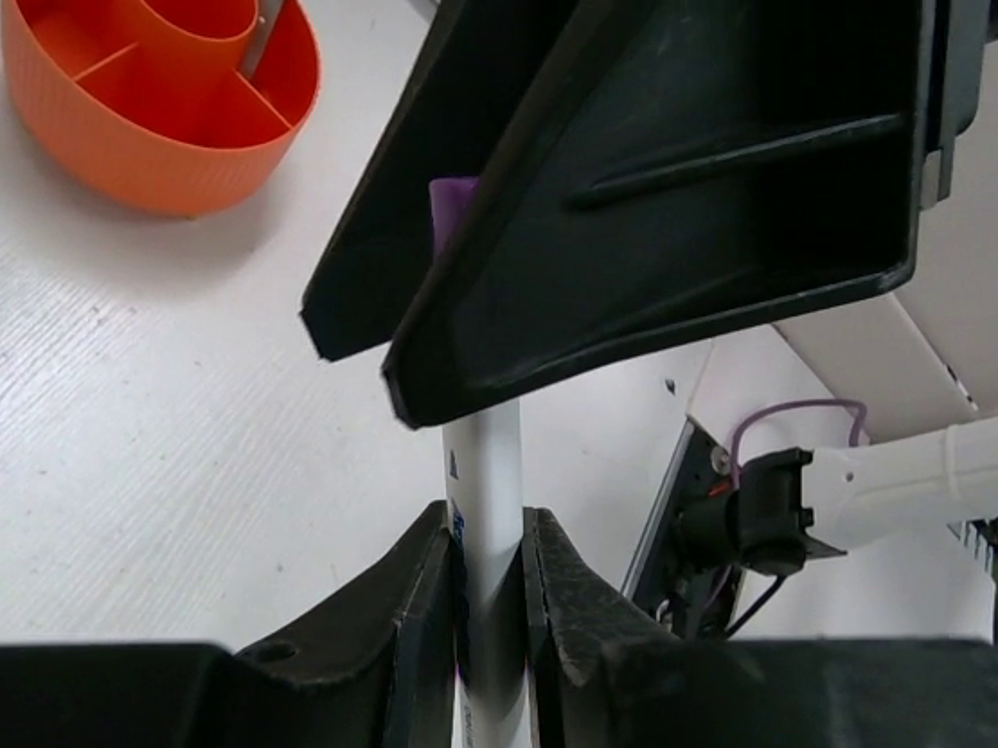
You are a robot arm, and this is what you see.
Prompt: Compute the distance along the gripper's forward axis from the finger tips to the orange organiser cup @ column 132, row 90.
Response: 28.4 centimetres or so.

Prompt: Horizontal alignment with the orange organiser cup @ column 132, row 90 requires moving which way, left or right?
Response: Hmm, left.

